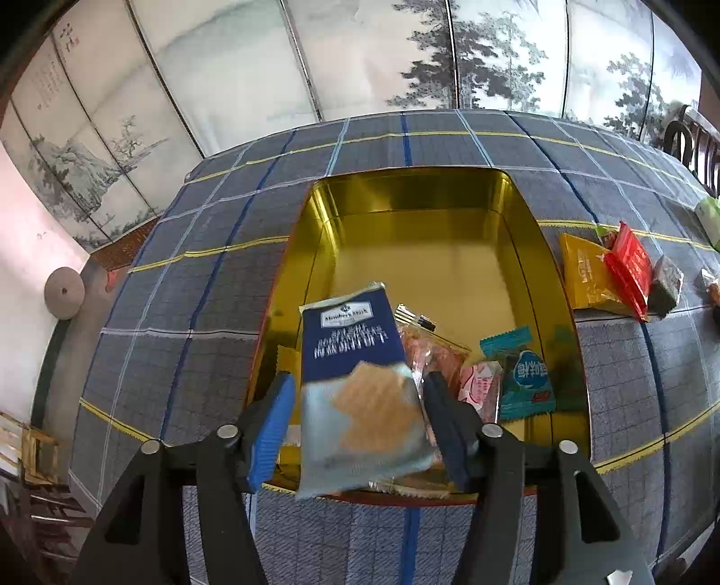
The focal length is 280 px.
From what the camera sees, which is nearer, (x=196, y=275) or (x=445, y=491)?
(x=445, y=491)

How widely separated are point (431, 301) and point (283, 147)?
1.302ft

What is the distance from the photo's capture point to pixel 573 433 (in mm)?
102

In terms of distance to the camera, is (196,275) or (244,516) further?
(196,275)

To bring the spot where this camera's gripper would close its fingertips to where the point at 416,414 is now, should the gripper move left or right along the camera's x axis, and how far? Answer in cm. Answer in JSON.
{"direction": "right", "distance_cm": 2.3}

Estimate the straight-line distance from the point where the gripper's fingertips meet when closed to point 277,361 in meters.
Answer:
0.06

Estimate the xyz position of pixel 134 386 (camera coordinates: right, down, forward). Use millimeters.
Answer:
(-233, 84, 209)

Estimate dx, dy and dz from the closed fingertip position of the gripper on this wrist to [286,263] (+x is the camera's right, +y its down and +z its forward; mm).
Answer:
(-48, -64, 51)

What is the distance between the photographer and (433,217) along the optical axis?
243 mm

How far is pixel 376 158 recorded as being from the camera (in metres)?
0.33

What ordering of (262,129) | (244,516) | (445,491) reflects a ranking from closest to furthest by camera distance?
(244,516)
(445,491)
(262,129)

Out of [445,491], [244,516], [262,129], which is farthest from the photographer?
[262,129]

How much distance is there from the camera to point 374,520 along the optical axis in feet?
0.41

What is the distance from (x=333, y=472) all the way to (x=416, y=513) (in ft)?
0.26

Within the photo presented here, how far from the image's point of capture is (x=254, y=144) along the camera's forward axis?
46.9cm

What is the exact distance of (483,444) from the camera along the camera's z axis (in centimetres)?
6.7

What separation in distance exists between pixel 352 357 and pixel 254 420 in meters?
0.05

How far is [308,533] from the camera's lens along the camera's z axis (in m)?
0.13

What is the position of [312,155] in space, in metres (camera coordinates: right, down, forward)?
(-0.071, -0.226, 0.371)

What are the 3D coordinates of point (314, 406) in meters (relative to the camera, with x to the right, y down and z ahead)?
(-0.018, 0.041, 0.106)

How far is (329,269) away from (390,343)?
13.1cm

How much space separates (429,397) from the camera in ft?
0.32

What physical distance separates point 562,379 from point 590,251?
0.13m

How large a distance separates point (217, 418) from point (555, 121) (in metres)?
0.69

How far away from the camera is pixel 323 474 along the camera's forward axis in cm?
8.9

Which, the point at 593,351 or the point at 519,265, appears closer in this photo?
the point at 593,351

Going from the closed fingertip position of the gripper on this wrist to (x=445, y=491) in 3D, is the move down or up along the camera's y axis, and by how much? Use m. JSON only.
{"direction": "down", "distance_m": 0.044}
